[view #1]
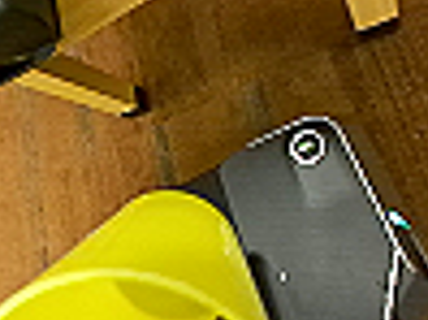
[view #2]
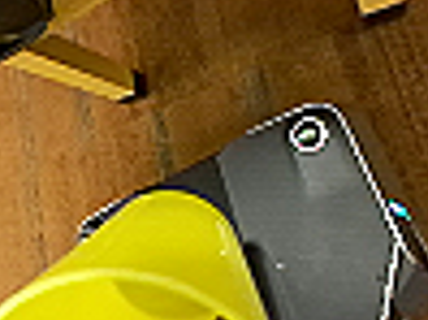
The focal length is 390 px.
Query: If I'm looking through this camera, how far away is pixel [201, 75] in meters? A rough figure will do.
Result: 1.1m.
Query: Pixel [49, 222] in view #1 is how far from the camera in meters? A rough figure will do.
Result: 1.4m.
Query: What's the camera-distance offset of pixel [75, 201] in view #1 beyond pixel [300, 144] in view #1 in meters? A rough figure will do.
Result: 0.7m.
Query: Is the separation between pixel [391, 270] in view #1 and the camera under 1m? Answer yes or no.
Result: Yes.
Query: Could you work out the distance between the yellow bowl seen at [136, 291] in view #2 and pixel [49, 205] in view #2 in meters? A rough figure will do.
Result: 1.4m.
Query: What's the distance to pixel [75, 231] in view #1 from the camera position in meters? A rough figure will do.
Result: 1.3m.
